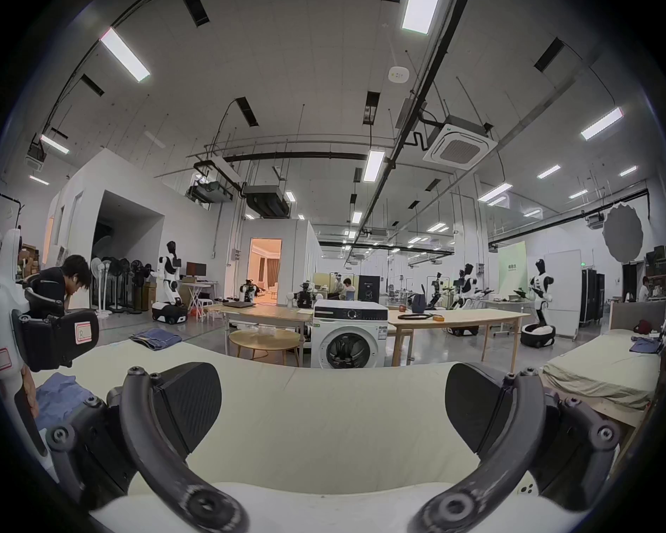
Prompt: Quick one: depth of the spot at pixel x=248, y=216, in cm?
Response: 688 centimeters

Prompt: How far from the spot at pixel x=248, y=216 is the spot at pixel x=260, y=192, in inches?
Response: 85 inches

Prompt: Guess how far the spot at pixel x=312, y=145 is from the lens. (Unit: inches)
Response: 222 inches

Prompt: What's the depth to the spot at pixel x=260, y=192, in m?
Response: 5.05 meters

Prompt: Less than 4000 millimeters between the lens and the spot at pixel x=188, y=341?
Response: Yes

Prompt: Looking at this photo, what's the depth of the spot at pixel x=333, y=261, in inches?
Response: 356 inches

